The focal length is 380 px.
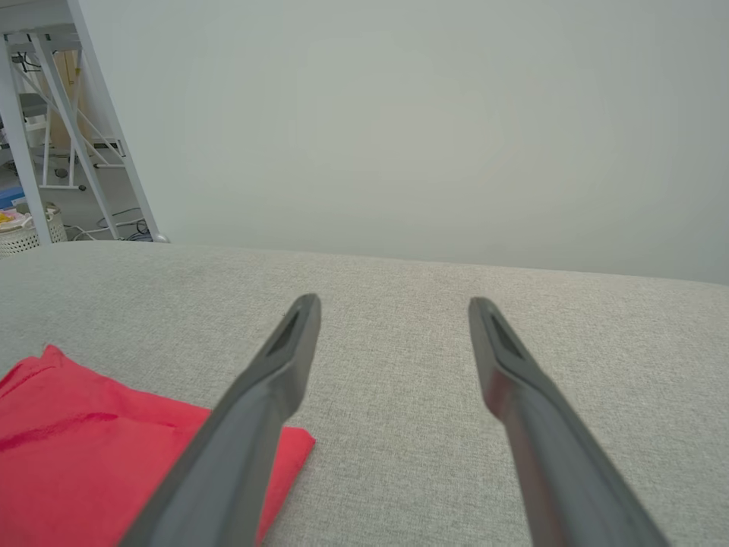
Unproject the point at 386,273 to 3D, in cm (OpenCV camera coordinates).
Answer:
(2.7, -0.1, 43.9)

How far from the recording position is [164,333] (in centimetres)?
35.1

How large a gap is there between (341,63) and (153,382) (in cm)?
50.9

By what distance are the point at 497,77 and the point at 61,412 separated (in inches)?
23.78

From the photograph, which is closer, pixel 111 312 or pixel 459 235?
pixel 111 312

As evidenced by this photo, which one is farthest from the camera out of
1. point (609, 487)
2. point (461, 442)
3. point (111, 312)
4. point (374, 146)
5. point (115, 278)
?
point (374, 146)

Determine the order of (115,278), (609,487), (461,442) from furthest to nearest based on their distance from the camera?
(115,278) > (461,442) > (609,487)

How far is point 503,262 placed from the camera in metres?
0.665

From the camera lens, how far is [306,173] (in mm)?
690

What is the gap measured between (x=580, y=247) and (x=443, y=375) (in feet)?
1.516

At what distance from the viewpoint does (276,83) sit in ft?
2.028

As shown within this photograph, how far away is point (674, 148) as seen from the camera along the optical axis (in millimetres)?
499

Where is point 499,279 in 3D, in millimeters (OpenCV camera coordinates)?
(154, 6, 418)

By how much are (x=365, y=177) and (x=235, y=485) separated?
0.632 metres

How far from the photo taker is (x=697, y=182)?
512 mm

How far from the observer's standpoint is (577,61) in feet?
1.578

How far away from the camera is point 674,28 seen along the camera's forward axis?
432 mm

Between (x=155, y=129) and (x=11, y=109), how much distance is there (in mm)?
625

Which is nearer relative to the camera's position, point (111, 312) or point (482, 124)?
point (111, 312)

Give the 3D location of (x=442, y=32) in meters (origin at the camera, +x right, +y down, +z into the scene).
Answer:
(0.109, -0.338, 0.509)

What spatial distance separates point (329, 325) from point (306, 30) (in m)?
0.472

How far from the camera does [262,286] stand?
41.9 cm

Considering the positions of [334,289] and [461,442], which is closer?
[461,442]
